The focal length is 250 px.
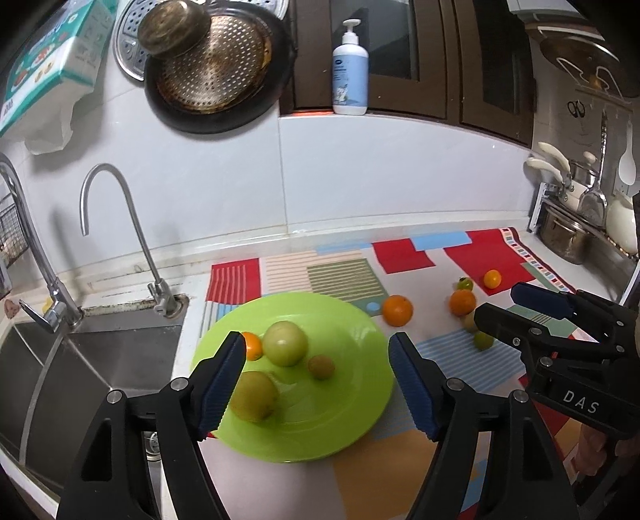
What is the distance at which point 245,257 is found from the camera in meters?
0.421

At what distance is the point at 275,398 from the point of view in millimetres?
193

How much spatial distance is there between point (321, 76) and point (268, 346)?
44.2cm

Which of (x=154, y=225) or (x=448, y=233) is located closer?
(x=154, y=225)

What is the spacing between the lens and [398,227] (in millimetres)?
454

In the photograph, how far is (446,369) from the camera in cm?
23.9

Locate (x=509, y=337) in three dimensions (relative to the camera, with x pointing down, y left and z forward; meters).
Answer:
(0.036, -0.107, 0.103)

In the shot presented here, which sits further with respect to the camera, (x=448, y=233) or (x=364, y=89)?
(x=448, y=233)

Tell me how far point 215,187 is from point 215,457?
37.1 cm

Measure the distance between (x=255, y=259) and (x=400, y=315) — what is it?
0.846 ft

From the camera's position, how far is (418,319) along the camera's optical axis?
12.15 inches

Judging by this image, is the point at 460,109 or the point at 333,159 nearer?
the point at 333,159

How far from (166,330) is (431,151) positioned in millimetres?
564

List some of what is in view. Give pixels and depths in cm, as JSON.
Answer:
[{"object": "small brownish fruit", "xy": [321, 366], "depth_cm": 23.4}, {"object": "lime-green plate", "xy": [343, 416], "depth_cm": 19.7}, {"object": "yellow-green fruit", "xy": [253, 395], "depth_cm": 18.3}, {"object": "large green fruit", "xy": [286, 343], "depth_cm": 23.9}, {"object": "soap bottle", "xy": [350, 67], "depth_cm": 28.9}, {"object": "orange", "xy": [397, 310], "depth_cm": 28.7}]

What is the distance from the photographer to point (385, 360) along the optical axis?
0.791ft

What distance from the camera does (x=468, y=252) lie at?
1.436 feet

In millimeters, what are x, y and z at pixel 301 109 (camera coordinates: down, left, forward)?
(-291, 28, 372)

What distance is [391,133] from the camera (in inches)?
14.25
